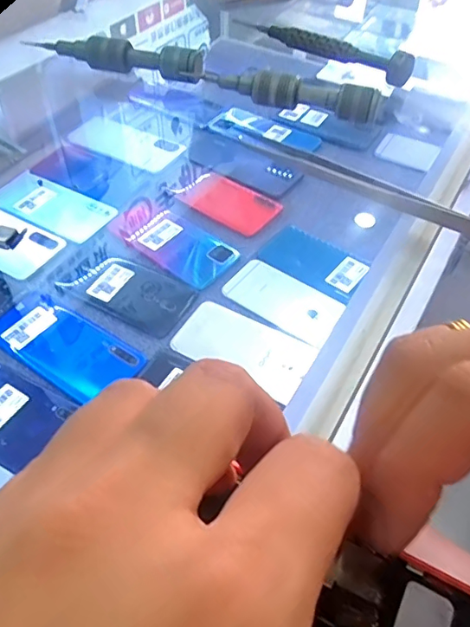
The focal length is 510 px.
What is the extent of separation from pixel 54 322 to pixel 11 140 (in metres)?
1.36

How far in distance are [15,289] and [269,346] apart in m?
0.29

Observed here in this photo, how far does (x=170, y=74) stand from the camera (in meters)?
0.29

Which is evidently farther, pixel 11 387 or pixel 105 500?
pixel 11 387

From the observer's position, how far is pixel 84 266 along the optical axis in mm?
579

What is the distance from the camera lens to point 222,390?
0.10 meters

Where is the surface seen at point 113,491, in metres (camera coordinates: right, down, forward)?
(-0.018, 0.027, 0.077)

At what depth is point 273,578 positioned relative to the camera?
0.227 feet

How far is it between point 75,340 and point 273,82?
339 millimetres

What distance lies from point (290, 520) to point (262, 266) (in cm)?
50.9

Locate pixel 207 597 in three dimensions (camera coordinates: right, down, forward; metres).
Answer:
(-0.003, 0.035, 0.063)

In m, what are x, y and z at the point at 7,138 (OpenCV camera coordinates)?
(-0.726, -0.558, 1.634)

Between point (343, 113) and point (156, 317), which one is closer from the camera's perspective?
point (343, 113)

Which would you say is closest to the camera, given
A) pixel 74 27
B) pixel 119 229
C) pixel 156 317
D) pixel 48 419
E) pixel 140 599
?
pixel 140 599

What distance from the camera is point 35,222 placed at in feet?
2.05

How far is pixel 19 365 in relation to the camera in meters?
0.49

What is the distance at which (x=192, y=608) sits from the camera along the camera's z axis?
62 mm

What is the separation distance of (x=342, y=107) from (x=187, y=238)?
36.2 centimetres

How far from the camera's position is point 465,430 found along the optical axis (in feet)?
0.33

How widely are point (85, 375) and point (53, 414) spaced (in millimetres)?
48

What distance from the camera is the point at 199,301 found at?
552 mm

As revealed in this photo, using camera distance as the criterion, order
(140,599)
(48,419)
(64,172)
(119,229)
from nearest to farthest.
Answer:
(140,599)
(48,419)
(119,229)
(64,172)

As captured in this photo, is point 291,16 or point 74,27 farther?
point 74,27
